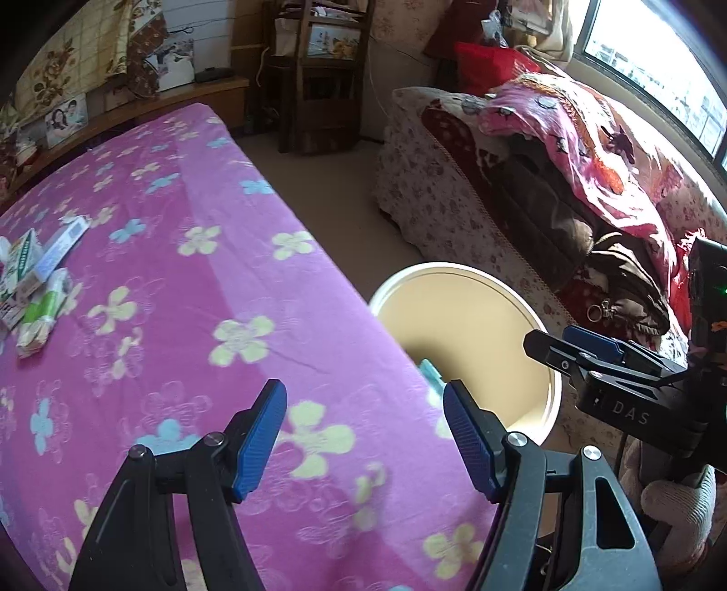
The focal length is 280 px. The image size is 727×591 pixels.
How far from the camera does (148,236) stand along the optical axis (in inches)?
7.62

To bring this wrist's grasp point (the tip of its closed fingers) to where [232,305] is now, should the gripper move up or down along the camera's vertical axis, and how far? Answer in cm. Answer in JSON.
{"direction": "up", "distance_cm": 3.9}

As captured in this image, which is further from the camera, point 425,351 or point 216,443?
point 425,351

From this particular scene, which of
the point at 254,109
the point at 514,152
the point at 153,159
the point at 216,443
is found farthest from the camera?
the point at 254,109

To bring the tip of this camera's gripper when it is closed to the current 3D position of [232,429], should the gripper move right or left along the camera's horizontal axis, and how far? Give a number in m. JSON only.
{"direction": "left", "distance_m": 0.042}

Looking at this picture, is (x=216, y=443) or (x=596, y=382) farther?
(x=596, y=382)

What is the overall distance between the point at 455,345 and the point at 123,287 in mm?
463

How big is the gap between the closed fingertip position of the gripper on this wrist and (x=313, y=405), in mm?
36

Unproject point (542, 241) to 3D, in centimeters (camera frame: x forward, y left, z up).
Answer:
(45.2, -35.2, 13.9)

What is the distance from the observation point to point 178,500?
9.8 centimetres

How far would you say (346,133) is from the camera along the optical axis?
1.21 m

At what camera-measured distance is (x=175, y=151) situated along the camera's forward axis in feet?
0.96

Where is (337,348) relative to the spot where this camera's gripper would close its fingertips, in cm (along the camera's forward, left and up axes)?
(4.0, 1.5, 1.2)

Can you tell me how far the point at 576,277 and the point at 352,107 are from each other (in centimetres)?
126.1

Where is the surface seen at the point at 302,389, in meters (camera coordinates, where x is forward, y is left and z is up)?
(0.152, 0.034, -0.044)

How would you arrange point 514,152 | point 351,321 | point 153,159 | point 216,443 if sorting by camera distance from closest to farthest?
point 216,443 < point 351,321 < point 153,159 < point 514,152

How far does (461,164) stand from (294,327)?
0.59 metres

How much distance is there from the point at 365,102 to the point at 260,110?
60.7cm

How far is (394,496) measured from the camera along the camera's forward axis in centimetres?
12.5

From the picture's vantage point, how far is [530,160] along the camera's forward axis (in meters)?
0.41

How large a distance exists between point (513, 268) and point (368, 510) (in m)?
0.60

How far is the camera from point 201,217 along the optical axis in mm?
217

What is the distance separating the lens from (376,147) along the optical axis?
1.39 metres

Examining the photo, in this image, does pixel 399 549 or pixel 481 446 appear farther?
pixel 399 549

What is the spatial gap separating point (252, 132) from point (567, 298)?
171.8 centimetres

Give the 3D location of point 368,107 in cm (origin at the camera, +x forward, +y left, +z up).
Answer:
(120.6, -3.2, 109.9)

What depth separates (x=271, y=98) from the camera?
1.16 metres
